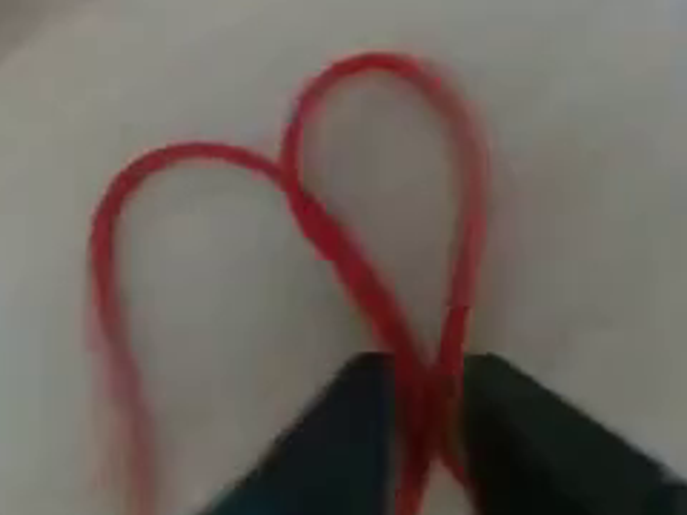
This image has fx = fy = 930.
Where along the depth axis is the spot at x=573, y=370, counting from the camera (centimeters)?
Depth: 11 centimeters.
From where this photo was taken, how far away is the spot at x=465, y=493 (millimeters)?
That's 107 millimeters.
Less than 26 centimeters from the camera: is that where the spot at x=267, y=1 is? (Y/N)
Y
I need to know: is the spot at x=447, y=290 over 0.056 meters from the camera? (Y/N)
Y
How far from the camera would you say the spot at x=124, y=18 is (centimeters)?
The depth is 10 centimeters.
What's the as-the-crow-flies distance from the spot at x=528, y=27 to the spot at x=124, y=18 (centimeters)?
Looks like 5 centimeters.
